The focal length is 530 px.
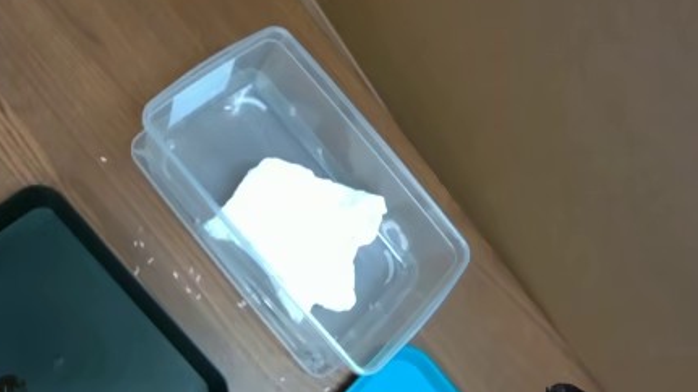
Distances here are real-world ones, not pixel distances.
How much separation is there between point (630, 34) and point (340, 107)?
0.261 m

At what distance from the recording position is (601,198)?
57.3 cm

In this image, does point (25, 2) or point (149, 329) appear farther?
point (25, 2)

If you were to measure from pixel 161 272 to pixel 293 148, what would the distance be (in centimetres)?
21.0

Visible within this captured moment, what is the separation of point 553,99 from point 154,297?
44.2cm

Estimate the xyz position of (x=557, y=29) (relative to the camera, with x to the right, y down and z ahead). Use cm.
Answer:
(19.1, -15.3, 51.6)

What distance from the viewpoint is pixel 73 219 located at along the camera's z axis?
0.480 metres

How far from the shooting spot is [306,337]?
513 millimetres

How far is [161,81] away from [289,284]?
0.874 ft

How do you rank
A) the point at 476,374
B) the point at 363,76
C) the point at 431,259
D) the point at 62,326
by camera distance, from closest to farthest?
the point at 62,326 < the point at 431,259 < the point at 476,374 < the point at 363,76

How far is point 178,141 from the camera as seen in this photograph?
55.0 cm

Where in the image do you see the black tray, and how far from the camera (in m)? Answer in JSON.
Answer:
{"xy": [46, 349], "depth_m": 0.435}

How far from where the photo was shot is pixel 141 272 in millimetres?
498

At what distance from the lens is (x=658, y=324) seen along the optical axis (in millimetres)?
606

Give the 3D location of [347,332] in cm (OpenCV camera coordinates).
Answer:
(-0.3, 15.1, 57.8)

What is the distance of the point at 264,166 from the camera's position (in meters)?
0.544

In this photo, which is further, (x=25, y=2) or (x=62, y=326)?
(x=25, y=2)

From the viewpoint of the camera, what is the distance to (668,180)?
0.514 m
